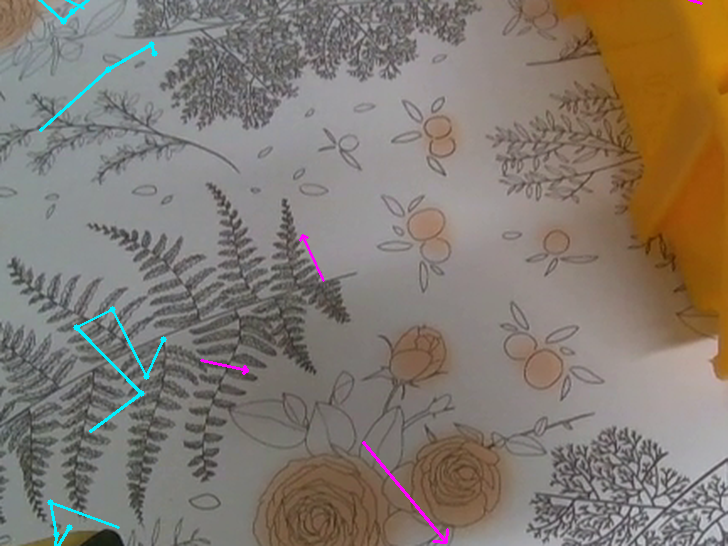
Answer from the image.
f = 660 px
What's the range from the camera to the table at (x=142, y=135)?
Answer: 25.0 cm.
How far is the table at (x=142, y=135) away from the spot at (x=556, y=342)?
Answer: 16.5 cm.
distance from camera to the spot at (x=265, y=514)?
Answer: 19.4 cm.
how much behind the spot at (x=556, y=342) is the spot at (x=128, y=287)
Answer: 3.1 cm.
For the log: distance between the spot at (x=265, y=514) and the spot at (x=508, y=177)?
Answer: 13.3 cm.
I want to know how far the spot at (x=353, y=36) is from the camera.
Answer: 25.2 cm.
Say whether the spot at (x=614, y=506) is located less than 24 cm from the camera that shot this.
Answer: Yes.
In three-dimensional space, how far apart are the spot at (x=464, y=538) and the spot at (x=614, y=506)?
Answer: 4.4 cm.
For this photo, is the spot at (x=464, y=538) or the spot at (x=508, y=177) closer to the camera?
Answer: The spot at (x=464, y=538).
